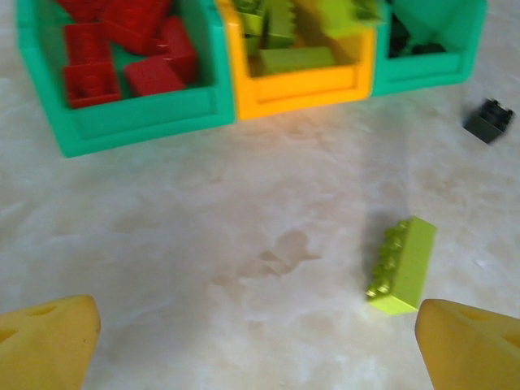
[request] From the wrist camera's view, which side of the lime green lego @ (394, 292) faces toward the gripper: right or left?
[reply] Left.
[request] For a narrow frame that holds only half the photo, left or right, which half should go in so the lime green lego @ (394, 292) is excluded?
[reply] Left.
